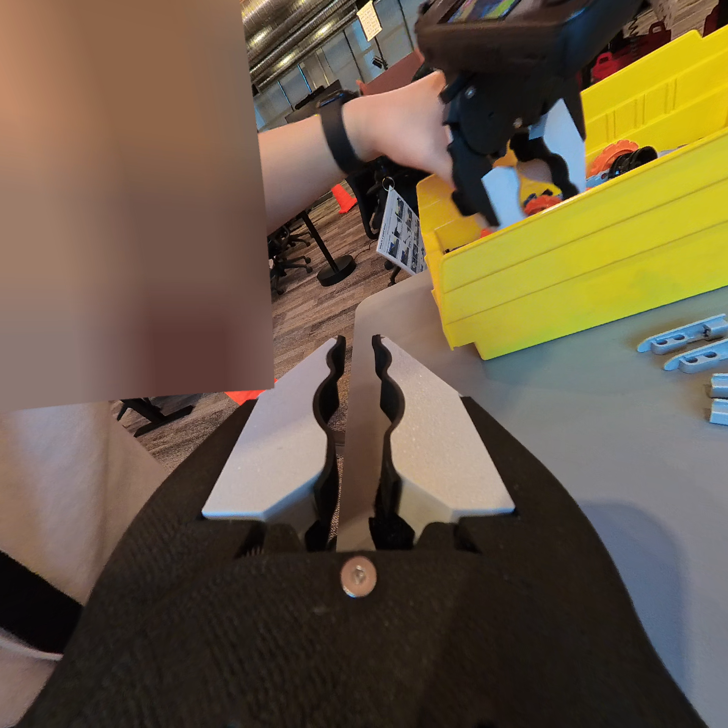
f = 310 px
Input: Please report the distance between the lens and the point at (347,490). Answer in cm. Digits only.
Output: 22.0
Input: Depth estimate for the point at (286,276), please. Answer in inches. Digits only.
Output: 140.2
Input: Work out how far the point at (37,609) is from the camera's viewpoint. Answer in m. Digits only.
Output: 0.147
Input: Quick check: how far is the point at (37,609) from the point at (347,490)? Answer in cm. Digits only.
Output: 16.5
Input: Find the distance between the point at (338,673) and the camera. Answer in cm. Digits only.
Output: 4.1
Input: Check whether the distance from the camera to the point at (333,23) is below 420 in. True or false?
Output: True.
